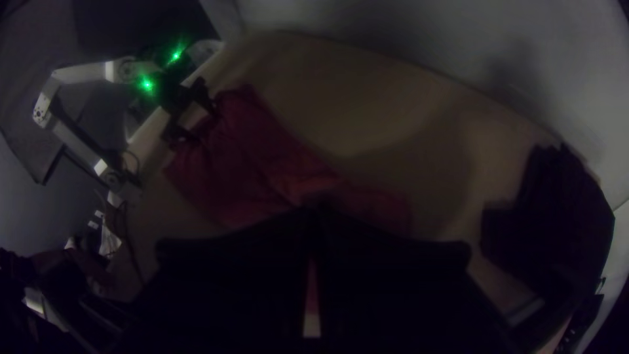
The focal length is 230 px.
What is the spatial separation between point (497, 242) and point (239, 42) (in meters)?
0.936

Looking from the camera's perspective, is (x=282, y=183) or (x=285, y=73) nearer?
(x=282, y=183)

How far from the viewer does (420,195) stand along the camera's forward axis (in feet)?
0.984

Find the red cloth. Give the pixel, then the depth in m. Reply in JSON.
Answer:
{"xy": [242, 170], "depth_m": 0.393}

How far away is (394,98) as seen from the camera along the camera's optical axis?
41.0 centimetres

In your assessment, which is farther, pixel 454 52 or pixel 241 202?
pixel 454 52

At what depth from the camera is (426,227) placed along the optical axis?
0.272m

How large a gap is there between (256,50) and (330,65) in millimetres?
305

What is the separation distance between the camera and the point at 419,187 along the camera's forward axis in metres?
0.306

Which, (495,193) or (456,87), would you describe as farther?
(456,87)

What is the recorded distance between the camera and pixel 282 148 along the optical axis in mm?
401

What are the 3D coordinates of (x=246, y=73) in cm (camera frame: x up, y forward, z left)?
(22.3, 60.3, 19.9)

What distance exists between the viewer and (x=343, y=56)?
52.6 centimetres

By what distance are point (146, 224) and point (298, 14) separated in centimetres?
83.6

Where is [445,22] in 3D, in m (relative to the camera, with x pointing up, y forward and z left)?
(0.297, 0.397, -0.303)

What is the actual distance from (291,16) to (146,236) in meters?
0.874

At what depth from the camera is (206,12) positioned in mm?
1328

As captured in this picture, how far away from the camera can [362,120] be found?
15.80 inches
